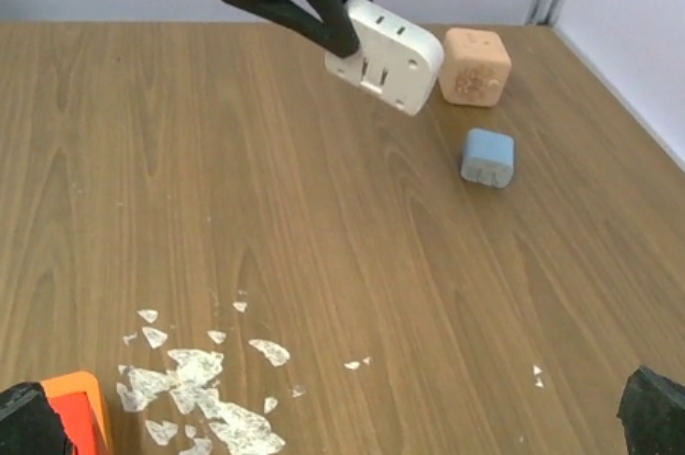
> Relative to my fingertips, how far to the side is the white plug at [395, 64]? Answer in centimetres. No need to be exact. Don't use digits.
Right: three centimetres
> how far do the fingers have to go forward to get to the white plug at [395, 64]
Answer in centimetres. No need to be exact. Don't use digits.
Twenty-five centimetres
